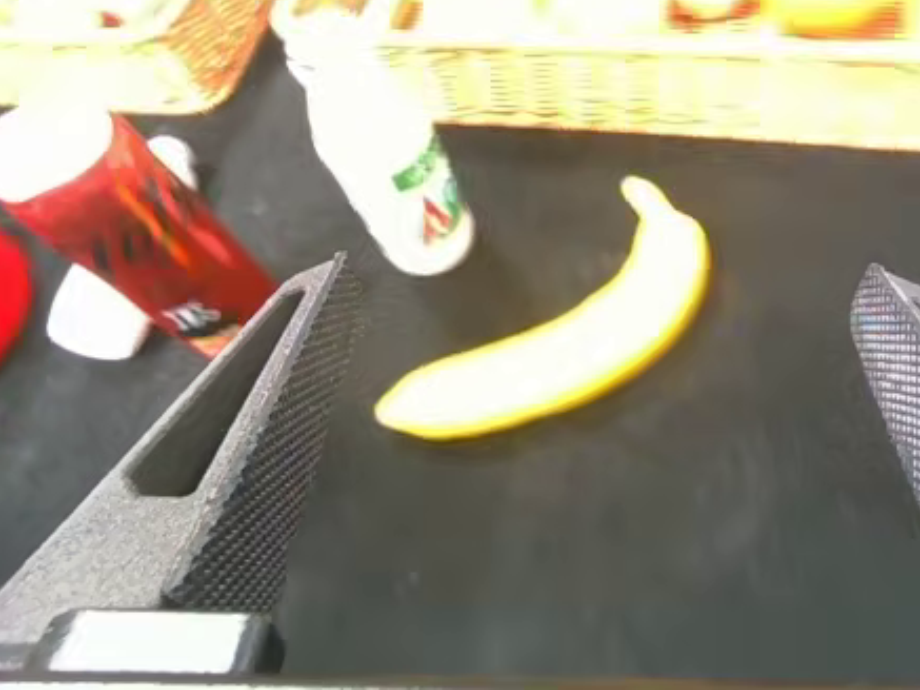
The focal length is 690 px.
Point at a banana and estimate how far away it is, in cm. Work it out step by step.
Location: (558, 343)
Opposite edges: (450, 439), (695, 221)
Span in pixels = sqrt((695 - 450)^2 + (439 - 221)^2) = 328 px
Actual span: about 16.1 cm
Depth = focal length * actual span / span in pixels = 690 * 16.1 / 328 = 33.9 cm
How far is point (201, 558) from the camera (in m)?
0.076
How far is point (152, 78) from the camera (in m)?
0.451
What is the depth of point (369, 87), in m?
0.282
